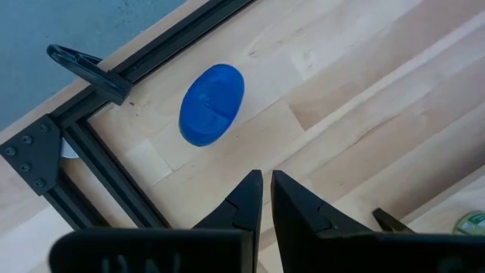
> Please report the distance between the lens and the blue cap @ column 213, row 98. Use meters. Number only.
0.177
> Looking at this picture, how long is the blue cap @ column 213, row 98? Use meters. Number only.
0.068
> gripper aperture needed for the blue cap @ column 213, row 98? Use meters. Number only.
0.039
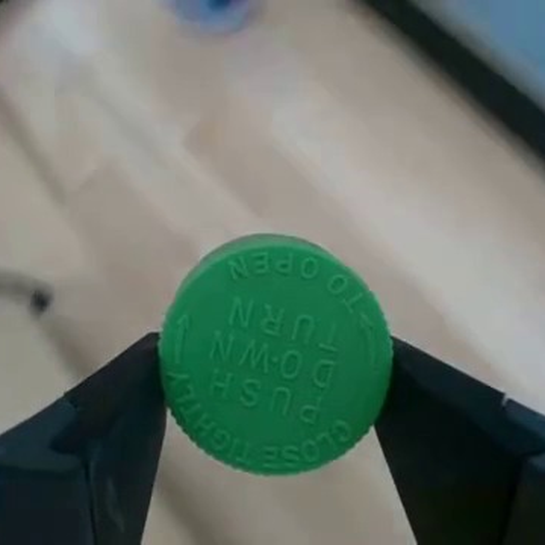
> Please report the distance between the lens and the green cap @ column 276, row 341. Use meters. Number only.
0.092
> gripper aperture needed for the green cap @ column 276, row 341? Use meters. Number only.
0.044
